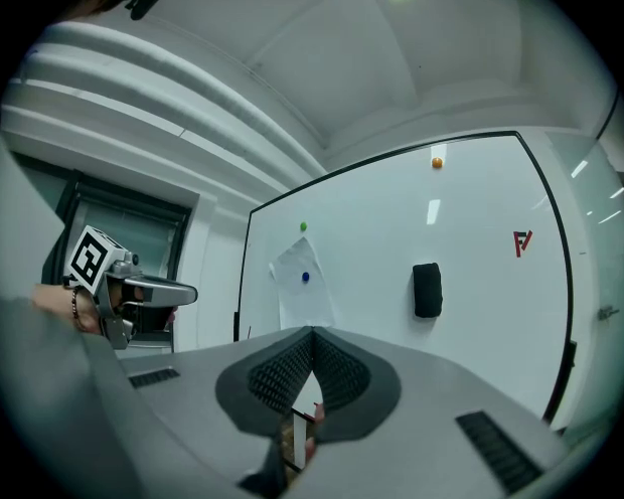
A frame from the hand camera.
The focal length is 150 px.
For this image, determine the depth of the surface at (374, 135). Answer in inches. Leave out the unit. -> 58.0
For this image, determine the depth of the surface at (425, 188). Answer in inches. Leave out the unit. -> 13.0
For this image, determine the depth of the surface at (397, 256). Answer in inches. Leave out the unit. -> 13.7
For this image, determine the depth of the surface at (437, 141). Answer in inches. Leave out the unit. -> 12.5
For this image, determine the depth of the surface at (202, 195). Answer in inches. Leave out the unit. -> 31.0
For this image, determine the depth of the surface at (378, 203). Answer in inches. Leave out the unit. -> 15.9
